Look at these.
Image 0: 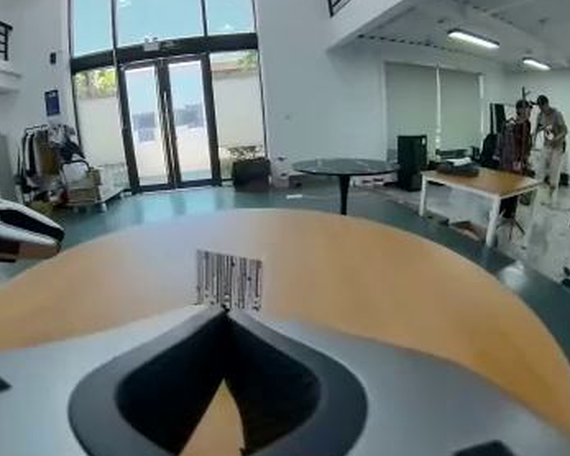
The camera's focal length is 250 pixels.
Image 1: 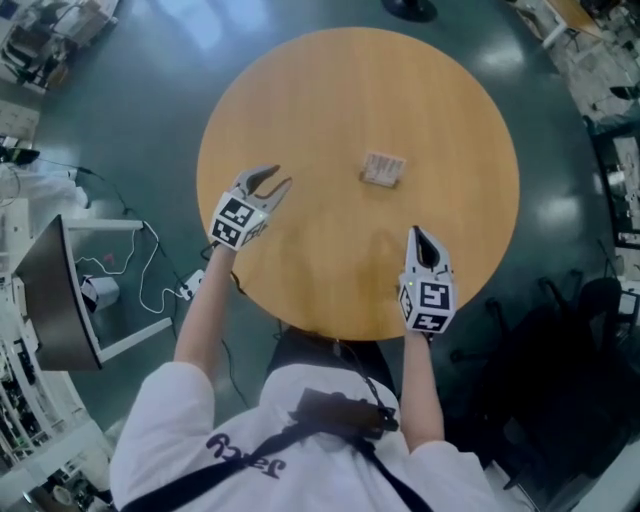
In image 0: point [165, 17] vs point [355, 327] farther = point [165, 17]
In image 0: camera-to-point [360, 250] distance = 0.51 metres
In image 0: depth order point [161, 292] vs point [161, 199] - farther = point [161, 199]
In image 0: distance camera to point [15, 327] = 0.24 metres
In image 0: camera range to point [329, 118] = 3.90 metres
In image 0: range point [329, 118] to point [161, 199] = 2.99 metres
